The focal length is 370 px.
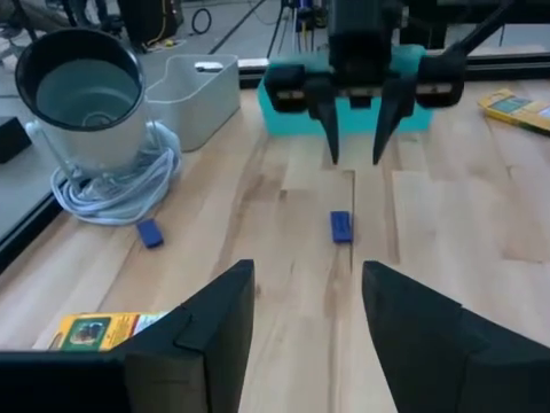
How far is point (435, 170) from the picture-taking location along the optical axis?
1.501 feet

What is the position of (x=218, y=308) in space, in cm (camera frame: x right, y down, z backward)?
(-1.1, 2.0, -7.4)

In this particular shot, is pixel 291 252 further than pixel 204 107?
No

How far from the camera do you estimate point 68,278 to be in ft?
1.190

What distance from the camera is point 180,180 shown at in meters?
0.493

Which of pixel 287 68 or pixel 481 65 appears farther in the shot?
pixel 481 65

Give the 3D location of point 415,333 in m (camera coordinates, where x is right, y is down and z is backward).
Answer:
(0.028, 0.025, -0.074)

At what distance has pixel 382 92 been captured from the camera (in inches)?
14.49

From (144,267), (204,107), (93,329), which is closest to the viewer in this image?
(93,329)

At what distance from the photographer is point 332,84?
0.368 metres

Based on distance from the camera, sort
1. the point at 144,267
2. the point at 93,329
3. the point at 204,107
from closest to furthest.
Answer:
the point at 93,329 < the point at 144,267 < the point at 204,107

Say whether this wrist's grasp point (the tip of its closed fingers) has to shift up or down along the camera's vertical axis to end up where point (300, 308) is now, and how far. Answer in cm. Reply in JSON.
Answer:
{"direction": "down", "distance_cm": 6.5}

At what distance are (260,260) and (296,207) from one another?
9.2 centimetres

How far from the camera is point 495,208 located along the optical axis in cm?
39.1

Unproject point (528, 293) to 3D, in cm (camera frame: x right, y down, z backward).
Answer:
(20.8, 7.1, -30.1)

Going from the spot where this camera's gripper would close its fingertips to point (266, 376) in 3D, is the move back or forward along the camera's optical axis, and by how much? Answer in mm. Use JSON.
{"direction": "forward", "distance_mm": 156}

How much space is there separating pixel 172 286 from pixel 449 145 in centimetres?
40.1

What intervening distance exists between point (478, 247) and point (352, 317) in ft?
0.482

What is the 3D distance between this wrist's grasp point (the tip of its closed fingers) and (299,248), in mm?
261

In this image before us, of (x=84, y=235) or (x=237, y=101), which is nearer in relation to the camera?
(x=84, y=235)

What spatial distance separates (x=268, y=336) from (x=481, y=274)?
19.3 cm

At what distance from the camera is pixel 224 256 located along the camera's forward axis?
369 millimetres

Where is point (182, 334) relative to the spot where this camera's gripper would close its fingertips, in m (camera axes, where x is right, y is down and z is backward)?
(-0.026, 0.002, 0.046)

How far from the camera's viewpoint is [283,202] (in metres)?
0.433

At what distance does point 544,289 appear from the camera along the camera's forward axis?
30.3 cm

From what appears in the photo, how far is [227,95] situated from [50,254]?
367 millimetres
